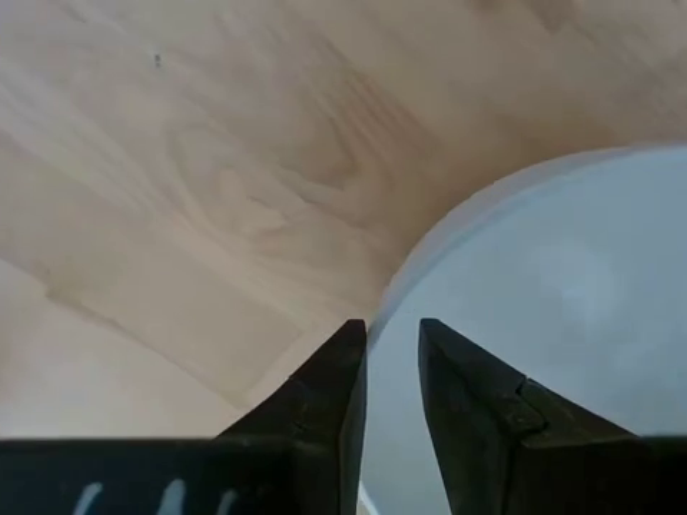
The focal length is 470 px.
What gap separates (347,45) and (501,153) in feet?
0.209

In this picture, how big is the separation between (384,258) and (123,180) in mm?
99

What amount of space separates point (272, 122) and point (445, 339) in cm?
10.2

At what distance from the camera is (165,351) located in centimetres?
19.9

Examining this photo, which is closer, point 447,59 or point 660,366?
point 447,59

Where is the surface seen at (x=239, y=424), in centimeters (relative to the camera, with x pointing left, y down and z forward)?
(1.4, 2.2, 6.2)

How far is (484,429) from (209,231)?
0.134 m

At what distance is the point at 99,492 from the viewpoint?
36 mm

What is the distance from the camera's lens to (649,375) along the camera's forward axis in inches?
7.03

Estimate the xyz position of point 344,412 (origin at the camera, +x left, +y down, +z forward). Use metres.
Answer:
(0.000, 0.021, 0.063)

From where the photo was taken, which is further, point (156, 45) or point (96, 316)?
point (96, 316)

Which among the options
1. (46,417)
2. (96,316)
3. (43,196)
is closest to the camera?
(43,196)

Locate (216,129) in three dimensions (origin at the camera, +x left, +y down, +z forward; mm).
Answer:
(43, -44, 160)

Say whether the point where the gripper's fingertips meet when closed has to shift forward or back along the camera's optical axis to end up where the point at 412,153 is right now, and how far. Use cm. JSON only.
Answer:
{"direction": "forward", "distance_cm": 5.3}

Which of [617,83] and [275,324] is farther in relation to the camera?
[275,324]

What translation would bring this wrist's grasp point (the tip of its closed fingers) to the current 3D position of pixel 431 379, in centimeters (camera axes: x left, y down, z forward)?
(-0.4, 0.5, -1.3)

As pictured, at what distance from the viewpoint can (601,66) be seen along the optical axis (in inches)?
5.81

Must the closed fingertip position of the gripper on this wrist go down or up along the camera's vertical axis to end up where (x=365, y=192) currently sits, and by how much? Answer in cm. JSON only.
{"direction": "up", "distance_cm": 4.4}

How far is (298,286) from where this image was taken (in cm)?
18.4

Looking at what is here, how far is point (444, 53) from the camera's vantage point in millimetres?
148

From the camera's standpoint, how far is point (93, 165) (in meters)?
0.167

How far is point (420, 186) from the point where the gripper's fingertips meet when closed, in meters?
0.074

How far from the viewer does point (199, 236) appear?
0.579 ft

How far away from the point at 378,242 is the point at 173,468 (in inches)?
5.70

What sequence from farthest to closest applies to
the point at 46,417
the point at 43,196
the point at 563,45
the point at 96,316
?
the point at 46,417 > the point at 96,316 > the point at 43,196 > the point at 563,45

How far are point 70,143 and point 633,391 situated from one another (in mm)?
232

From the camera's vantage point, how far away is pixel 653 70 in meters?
0.147
